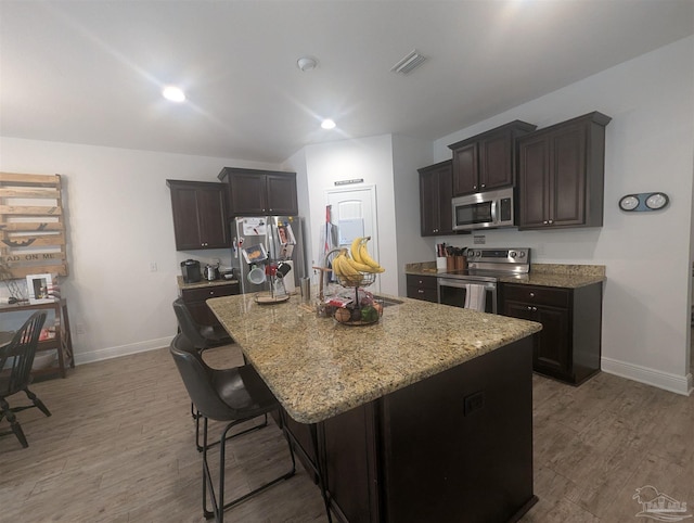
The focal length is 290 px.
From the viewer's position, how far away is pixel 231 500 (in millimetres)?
1521

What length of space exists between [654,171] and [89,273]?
5.85 meters

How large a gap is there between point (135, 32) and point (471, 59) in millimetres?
2312

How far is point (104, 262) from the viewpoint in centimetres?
365

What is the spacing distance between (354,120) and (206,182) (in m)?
2.22

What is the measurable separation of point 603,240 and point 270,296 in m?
2.94

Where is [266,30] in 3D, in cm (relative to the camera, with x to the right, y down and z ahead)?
(-51, -147, 183)

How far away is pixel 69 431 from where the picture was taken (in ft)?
7.18

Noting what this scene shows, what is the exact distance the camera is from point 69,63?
2.03m

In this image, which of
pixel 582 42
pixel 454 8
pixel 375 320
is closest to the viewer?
pixel 375 320

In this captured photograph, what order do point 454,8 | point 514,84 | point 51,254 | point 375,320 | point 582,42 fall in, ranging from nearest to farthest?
1. point 375,320
2. point 454,8
3. point 582,42
4. point 514,84
5. point 51,254

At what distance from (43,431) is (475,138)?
4620 mm

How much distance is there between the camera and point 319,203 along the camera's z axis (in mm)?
3955

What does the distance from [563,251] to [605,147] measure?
0.97 m

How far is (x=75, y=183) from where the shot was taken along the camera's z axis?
3480 millimetres

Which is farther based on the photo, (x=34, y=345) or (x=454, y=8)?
(x=34, y=345)

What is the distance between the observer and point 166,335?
13.1ft

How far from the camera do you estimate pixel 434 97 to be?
9.24 ft

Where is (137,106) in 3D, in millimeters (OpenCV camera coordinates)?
(-1945, -1432, 2674)

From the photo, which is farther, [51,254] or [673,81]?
[51,254]

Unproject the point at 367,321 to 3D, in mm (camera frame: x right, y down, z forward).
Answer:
(98, 293, 1405)

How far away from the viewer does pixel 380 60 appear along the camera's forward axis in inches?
86.0
